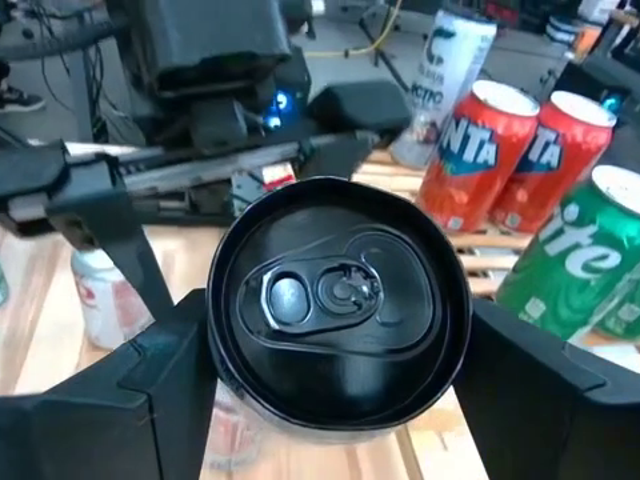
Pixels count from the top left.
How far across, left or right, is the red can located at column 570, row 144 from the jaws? 20.6cm right
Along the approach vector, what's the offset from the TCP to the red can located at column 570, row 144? 25.8cm
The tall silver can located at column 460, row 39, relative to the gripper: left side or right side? right
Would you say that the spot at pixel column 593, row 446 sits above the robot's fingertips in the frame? no
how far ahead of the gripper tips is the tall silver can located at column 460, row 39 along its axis 32.5cm
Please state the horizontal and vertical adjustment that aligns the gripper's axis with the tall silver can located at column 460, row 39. 12.9cm right; 8.5cm up
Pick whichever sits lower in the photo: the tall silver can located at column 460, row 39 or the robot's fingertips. the robot's fingertips
